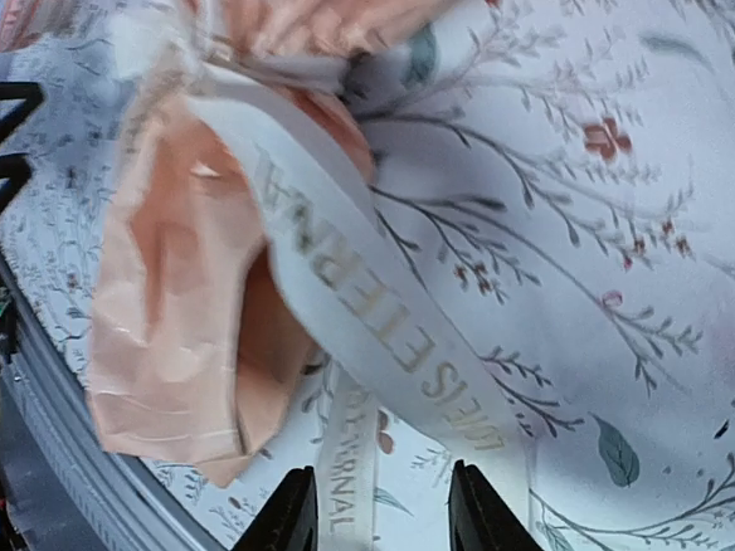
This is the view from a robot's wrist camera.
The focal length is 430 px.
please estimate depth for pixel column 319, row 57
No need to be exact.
12 cm
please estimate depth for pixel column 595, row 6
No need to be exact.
10 cm
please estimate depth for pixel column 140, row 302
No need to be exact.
13 cm
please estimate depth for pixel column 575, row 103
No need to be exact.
11 cm
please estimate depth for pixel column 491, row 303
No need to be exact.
13 cm
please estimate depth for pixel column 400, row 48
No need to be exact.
13 cm
